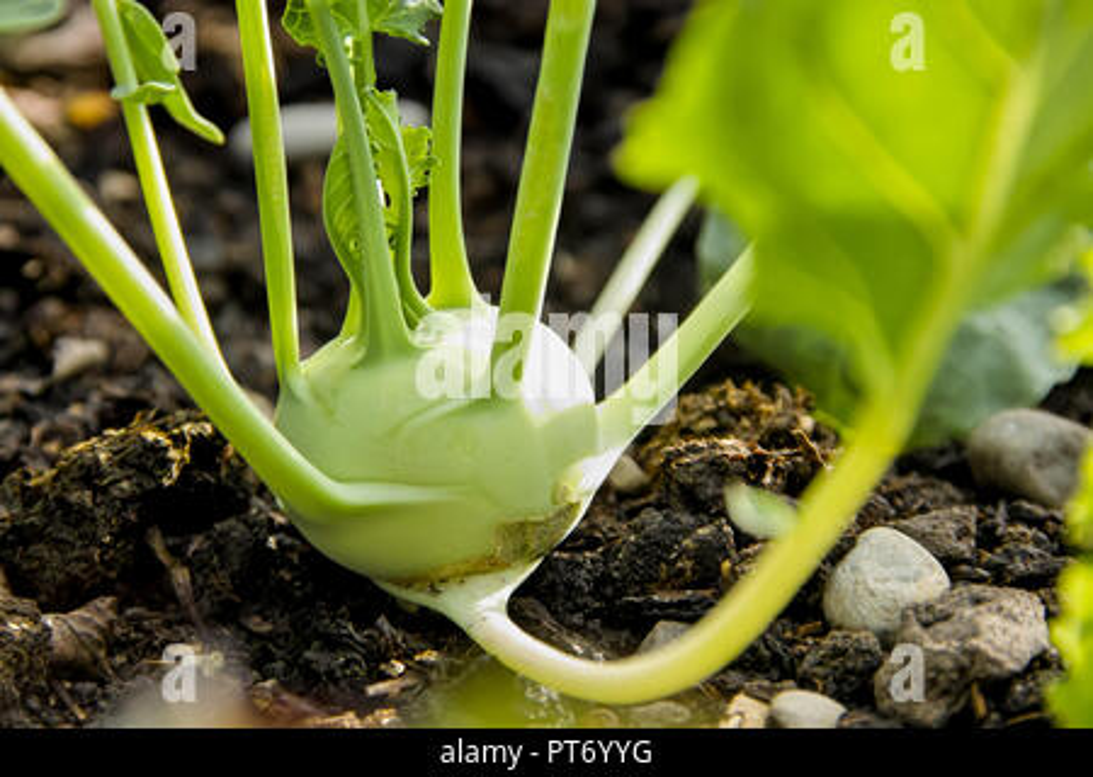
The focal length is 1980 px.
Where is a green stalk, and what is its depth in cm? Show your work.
Position in the image: (401, 212)
Edges: (375, 91), (414, 321)
Span in pixels = sqrt((414 - 375)^2 + (321 - 91)^2) = 233 px
Actual span: about 5.4 cm
Depth = focal length * actual span / span in pixels = 1980 * 5.4 / 233 = 45.9 cm
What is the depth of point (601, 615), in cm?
48.3
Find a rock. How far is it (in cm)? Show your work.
Position in the image: (958, 651)
Edges: (878, 705), (1038, 598)
Span in pixels = sqrt((1038 - 878)^2 + (705 - 598)^2) = 192 px
Actual span: about 4.2 cm
Depth = focal length * actual span / span in pixels = 1980 * 4.2 / 192 = 43.3 cm
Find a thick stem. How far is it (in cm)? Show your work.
Position in the image: (771, 564)
Edges: (562, 690), (970, 287)
Span in pixels = sqrt((970 - 562)^2 + (690 - 287)^2) = 573 px
Actual span: about 10.6 cm
Depth = focal length * actual span / span in pixels = 1980 * 10.6 / 573 = 36.6 cm
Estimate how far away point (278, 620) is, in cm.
48.5
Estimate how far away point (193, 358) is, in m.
0.42
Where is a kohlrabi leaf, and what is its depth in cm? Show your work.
Position in the image: (965, 372)
Edges: (703, 280), (1072, 372)
Span in pixels = sqrt((1072 - 703)^2 + (372 - 280)^2) = 380 px
Actual span: about 11.9 cm
Depth = focal length * actual span / span in pixels = 1980 * 11.9 / 380 = 62.0 cm
